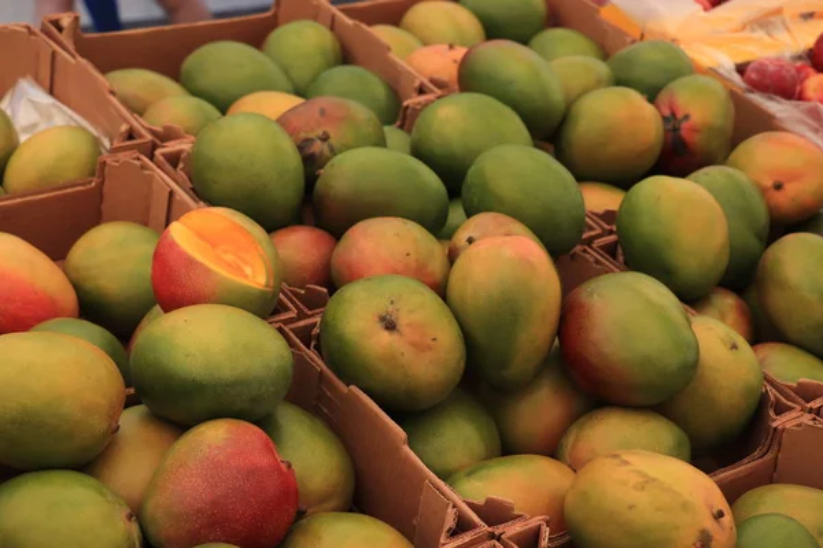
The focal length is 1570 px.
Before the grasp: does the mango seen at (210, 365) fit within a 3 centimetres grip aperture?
no
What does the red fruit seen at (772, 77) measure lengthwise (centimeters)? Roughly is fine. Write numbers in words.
six centimetres
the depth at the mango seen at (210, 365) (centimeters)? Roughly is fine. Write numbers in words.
one hundred seven centimetres
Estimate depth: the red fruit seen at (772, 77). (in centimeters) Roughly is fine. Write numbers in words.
one hundred seventy-eight centimetres
